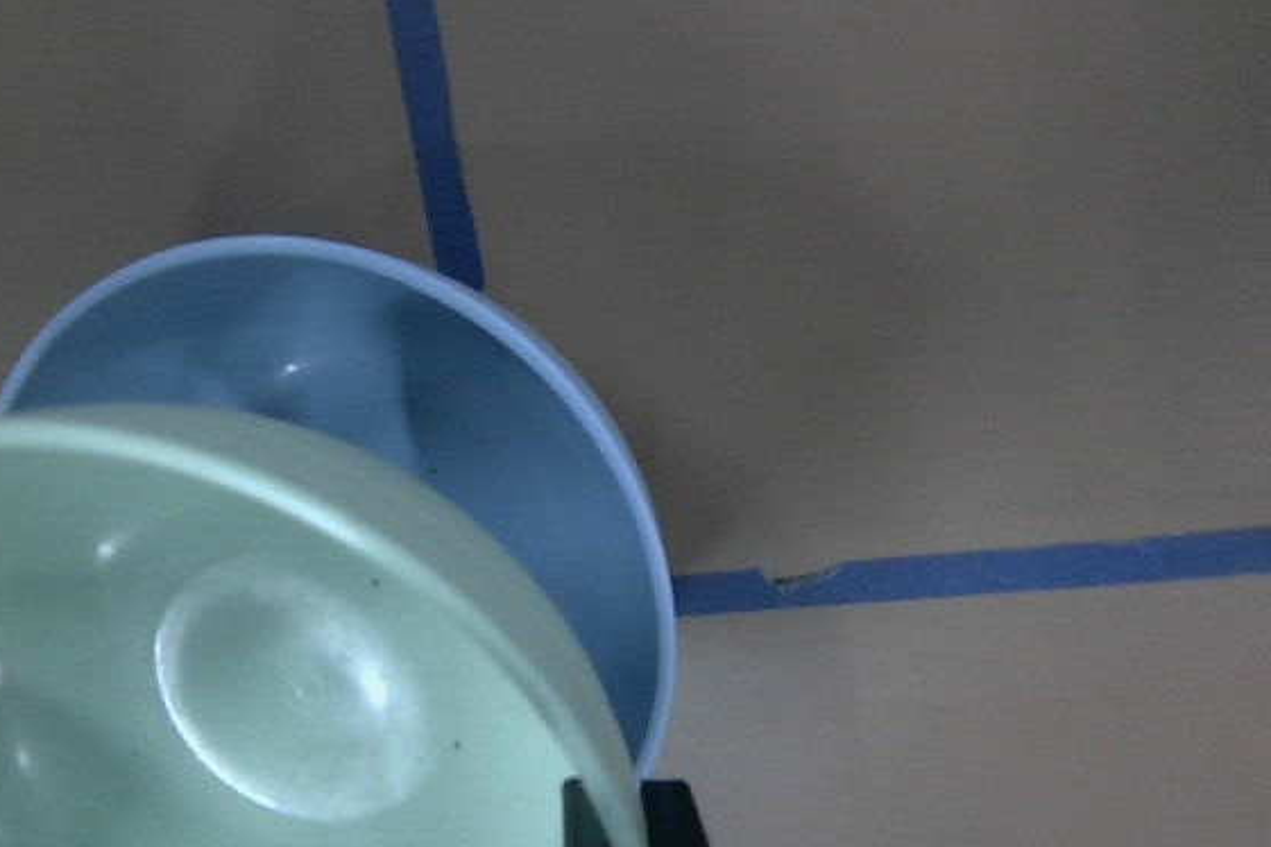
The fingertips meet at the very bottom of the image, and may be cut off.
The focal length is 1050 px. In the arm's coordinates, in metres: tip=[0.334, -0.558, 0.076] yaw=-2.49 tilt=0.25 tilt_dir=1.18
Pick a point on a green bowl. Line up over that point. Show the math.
Green bowl: at (195, 705)
Where the gripper would land: (681, 638)
Error right in the picture ≈ -0.085 m
Error up in the picture ≈ 0.006 m (measured in the arm's xy plane; from this camera angle, the point appears below the landing spot)
Picture right, in the arm's axes = (cos(yaw), sin(yaw)) = (cos(-2.49), sin(-2.49)) = (-0.795, -0.606)
Picture up, in the arm's axes = (-sin(yaw), cos(yaw)) = (0.606, -0.795)
Move = error right * picture right + error up * picture up = -0.085 * (-0.795, -0.606) + 0.006 * (0.606, -0.795) = (0.071, 0.047) m
New position = tip + move = (0.334, -0.558) + (0.071, 0.047) = (0.405, -0.511) m
Length of the move = sqrt(0.071^2 + 0.047^2) = 0.085 m
Already lined up (within 0.02 m)? 0.085 >= 0.02, so no
